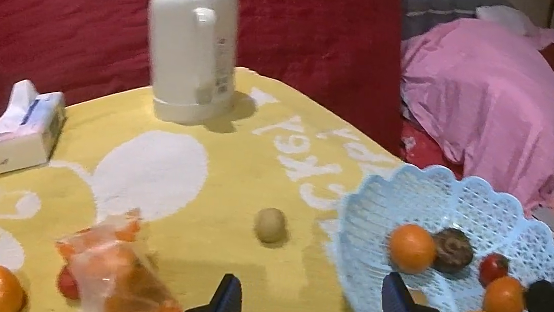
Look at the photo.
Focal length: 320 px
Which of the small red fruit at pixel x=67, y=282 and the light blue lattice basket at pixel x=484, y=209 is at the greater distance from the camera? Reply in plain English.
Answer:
Of the small red fruit at pixel x=67, y=282 and the light blue lattice basket at pixel x=484, y=209, the one sitting further away is the light blue lattice basket.
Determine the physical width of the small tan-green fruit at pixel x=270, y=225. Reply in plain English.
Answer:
The width of the small tan-green fruit at pixel x=270, y=225 is 2.7 centimeters.
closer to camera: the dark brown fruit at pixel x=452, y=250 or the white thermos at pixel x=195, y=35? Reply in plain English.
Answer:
The dark brown fruit at pixel x=452, y=250 and the white thermos at pixel x=195, y=35 differ in depth, and the closer of them is the dark brown fruit.
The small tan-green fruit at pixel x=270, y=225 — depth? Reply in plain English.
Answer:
The small tan-green fruit at pixel x=270, y=225 has a depth from the camera of 25.1 centimeters.
